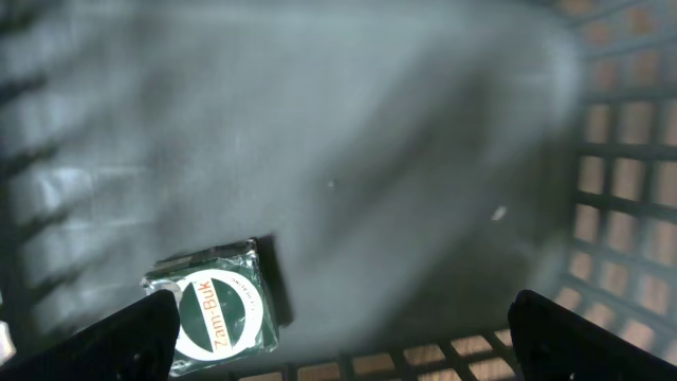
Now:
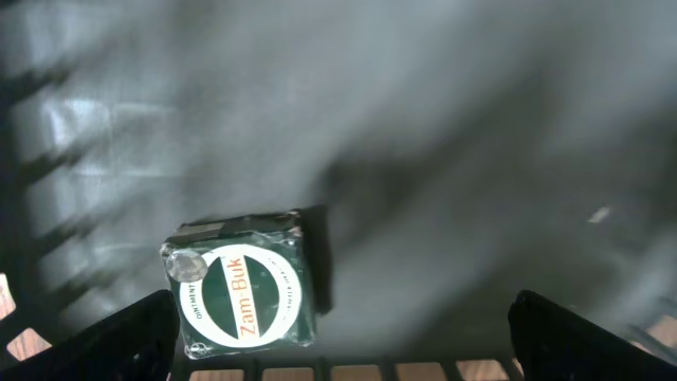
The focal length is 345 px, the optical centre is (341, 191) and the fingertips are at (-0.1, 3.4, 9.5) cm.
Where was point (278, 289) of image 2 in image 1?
[243, 304]
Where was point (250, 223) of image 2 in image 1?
[214, 252]
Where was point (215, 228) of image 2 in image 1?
[185, 260]
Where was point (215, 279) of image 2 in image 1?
[189, 302]
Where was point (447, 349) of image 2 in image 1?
[396, 341]
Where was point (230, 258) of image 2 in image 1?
[200, 282]
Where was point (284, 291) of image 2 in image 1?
[248, 305]
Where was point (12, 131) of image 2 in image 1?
[8, 200]
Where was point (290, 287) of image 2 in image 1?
[253, 301]
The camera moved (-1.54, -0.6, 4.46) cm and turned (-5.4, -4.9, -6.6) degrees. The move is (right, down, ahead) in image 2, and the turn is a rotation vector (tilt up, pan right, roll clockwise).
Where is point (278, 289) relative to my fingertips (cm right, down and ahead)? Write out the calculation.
Same point in image 1: (243, 304)
Lens distortion: small
Without the rotation = (243, 304) rotated by (5.4, 4.9, 6.6) degrees = (266, 257)
Disparity in y = 257 − 289 = -32 px
Pixels from centre = 257 − 191 = 66 px
Depth = (focal length × move down − pixels from centre × move ahead) ÷ disparity = (345 × (-0.6) − 66 × 4.46) ÷ (-32) = (-207 − 294.36) ÷ (-32) = -501.36 ÷ (-32) = 15.7 cm
Right of the camera = (x − centre x) × depth ÷ focal length = (278 − 341) × 15.7 ÷ 345 = -2.9 cm
Down from the camera = (y − centre y) × depth ÷ focal length = (289 − 191) × 15.7 ÷ 345 = 4.5 cm
From the fingertips = (right, down, depth) − fingertips = (-2.9, 4.5, 15.7) − (-0.1, 3.4, 9.5) = (-2.8, 1.1, 6.2) cm
Would closing now pinch that exact spot? no
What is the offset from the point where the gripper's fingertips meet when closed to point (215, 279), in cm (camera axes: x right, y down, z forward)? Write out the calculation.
Same point in image 1: (189, 302)
Lens distortion: small
Without the rotation = (189, 302) rotated by (5.4, 4.9, 6.6) degrees = (217, 249)
Disparity in y = 249 − 279 = -30 px
Pixels from centre = 249 − 191 = 58 px
Depth = (focal length × move down − pixels from centre × move ahead) ÷ disparity = (345 × (-0.6) − 58 × 4.46) ÷ (-30) = (-207 − 258.68) ÷ (-30) = -465.68 ÷ (-30) = 15.5 cm
Right of the camera = (x − centre x) × depth ÷ focal length = (215 − 341) × 15.5 ÷ 345 = -5.7 cm
Down from the camera = (y − centre y) × depth ÷ focal length = (279 − 191) × 15.5 ÷ 345 = 4.0 cm
From the fingertips = (right, down, depth) − fingertips = (-5.7, 4.0, 15.5) − (-0.1, 3.4, 9.5) = (-5.6, 0.6, 6.0) cm
Would closing now pinch that exact spot? no
